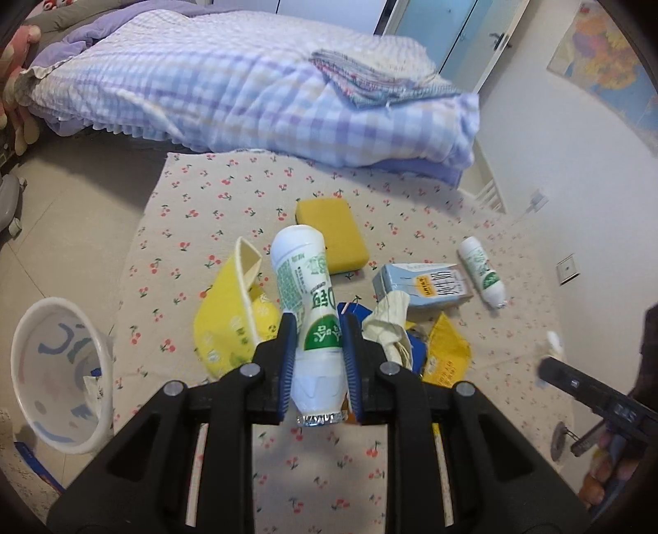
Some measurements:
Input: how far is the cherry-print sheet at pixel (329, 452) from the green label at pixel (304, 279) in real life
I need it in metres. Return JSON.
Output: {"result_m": 0.169}
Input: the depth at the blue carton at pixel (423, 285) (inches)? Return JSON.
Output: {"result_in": 10.1}
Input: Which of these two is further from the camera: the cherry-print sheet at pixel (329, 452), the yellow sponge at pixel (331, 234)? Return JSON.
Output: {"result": "yellow sponge"}
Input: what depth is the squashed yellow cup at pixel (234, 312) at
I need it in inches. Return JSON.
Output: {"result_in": 6.6}
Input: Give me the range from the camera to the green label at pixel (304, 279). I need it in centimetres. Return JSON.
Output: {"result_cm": 12.8}
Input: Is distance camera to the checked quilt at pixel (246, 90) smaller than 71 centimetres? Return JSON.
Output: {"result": true}
